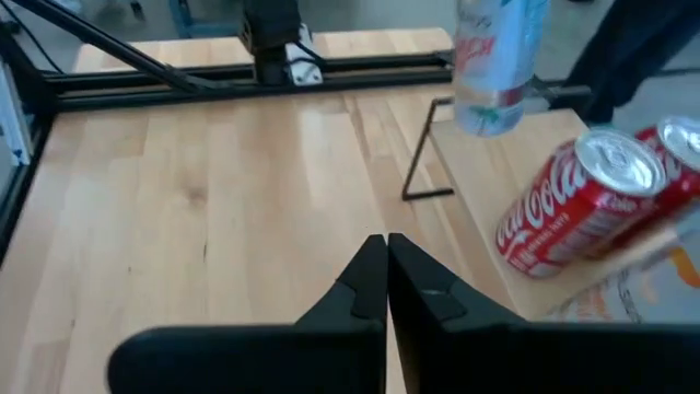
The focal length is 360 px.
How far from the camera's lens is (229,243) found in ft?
1.51

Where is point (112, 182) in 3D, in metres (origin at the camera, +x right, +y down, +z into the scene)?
(-0.335, -0.022, 0.500)

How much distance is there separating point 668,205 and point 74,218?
622 mm

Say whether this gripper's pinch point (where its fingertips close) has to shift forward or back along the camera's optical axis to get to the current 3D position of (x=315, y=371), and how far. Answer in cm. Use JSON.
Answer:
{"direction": "back", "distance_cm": 7.3}

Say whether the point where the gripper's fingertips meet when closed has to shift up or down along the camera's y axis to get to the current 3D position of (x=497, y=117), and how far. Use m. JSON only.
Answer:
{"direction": "up", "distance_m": 0.081}

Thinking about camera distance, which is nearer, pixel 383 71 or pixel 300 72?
pixel 300 72

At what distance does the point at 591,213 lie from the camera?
0.23m

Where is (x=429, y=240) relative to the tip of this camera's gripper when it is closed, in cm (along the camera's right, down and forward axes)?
(10.0, 3.9, 37.9)

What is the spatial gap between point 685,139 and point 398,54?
0.54m

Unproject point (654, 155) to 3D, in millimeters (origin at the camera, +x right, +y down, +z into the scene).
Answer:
(200, -28, 230)

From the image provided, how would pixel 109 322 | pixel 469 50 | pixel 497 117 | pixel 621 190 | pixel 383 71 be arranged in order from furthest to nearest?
pixel 383 71 → pixel 109 322 → pixel 497 117 → pixel 469 50 → pixel 621 190

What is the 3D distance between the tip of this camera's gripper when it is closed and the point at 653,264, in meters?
0.17

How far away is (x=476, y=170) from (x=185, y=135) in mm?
441

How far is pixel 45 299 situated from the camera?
40.2cm

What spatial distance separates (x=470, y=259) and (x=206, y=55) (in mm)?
597

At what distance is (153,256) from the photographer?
0.44m

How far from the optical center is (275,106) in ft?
2.03

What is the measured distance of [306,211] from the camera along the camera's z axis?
0.50 m

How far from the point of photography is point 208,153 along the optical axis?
1.788ft

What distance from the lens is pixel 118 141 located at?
543 millimetres

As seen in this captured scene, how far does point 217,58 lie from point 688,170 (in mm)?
691

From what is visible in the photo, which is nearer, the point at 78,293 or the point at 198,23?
the point at 78,293

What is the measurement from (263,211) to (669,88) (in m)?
2.75

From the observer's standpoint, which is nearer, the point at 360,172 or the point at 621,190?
the point at 621,190

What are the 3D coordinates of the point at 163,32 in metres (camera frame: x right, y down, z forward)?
(-1.007, -0.903, 1.922)

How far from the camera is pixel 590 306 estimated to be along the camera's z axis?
0.22m

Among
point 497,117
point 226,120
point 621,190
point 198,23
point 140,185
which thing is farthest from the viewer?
point 198,23
